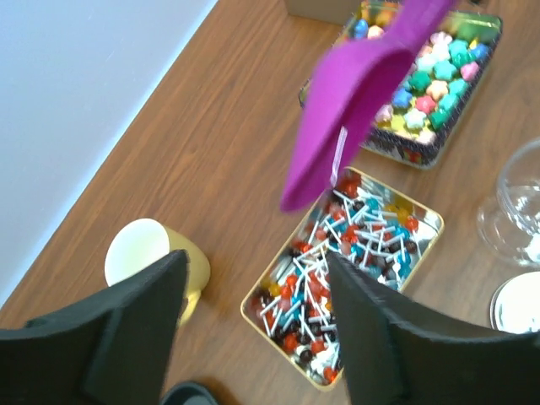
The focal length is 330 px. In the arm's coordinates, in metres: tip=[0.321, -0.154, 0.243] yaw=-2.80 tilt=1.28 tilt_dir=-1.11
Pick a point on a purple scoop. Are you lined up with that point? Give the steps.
Purple scoop: at (359, 73)
Going straight down, the gripper lands at: (347, 310)
Error right in the image ≈ 0.054 m
Error up in the image ≈ 0.095 m
Image right, in the arm's axes = (cos(yaw), sin(yaw)) = (cos(-2.80), sin(-2.80)) = (-0.942, -0.335)
Image up, in the arm's axes = (-sin(yaw), cos(yaw)) = (0.335, -0.942)
Move = error right × image right + error up × image up = 0.054 × (-0.942, -0.335) + 0.095 × (0.335, -0.942) = (-0.019, -0.108) m
Goal = tip + move = (0.321, -0.154) + (-0.019, -0.108) = (0.302, -0.262) m
Distance to move = √((-0.019)² + (-0.108)²) = 0.110 m
Lined up (within 0.02 m)? 0.110 ≥ 0.02, so no
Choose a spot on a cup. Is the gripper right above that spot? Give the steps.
Cup: at (143, 240)
Going straight down, the gripper lands at: (347, 310)
Error right in the image ≈ -0.195 m
Error up in the image ≈ 0.070 m
Image right, in the arm's axes = (cos(yaw), sin(yaw)) = (cos(-2.80), sin(-2.80)) = (-0.942, -0.335)
Image up, in the arm's axes = (-sin(yaw), cos(yaw)) = (0.335, -0.942)
Move = error right × image right + error up × image up = -0.195 × (-0.942, -0.335) + 0.070 × (0.335, -0.942) = (0.207, -0.001) m
Goal = tip + move = (0.321, -0.154) + (0.207, -0.001) = (0.528, -0.155) m
Distance to move = √(0.207² + (-0.001)²) = 0.207 m
Lined up (within 0.02 m)? 0.207 ≥ 0.02, so no
